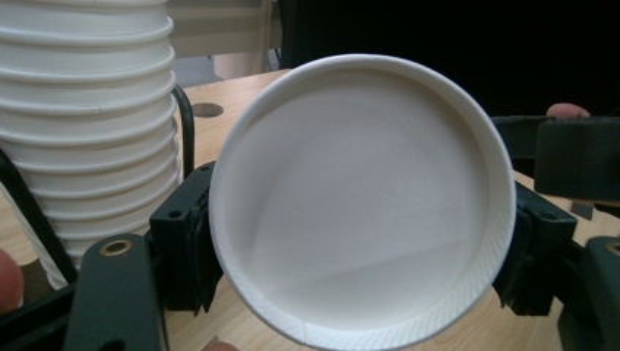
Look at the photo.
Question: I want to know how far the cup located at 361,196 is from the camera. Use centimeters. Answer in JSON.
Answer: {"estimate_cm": 8}

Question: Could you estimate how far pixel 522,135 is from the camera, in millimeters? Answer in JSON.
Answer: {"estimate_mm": 181}

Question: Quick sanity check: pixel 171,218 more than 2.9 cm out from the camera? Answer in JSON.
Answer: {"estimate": true}

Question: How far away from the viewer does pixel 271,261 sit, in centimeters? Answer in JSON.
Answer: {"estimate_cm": 8}

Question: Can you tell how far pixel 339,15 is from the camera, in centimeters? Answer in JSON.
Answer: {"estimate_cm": 133}

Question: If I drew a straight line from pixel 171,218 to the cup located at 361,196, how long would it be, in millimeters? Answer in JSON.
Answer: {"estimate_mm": 45}

